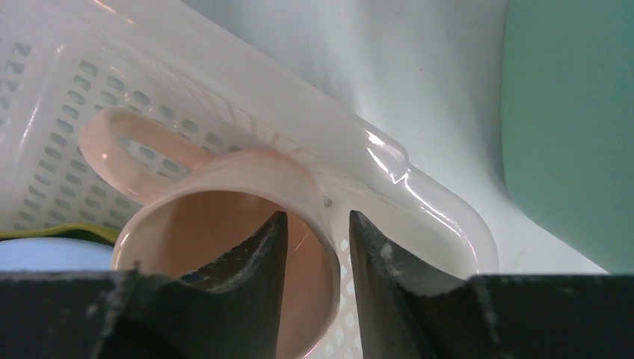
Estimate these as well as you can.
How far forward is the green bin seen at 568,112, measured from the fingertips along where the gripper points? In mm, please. 36
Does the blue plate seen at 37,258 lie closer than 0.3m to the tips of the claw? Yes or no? Yes.
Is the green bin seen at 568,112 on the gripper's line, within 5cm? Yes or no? No.
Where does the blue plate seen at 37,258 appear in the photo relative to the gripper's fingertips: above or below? Below.
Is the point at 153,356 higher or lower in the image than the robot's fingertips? Lower.
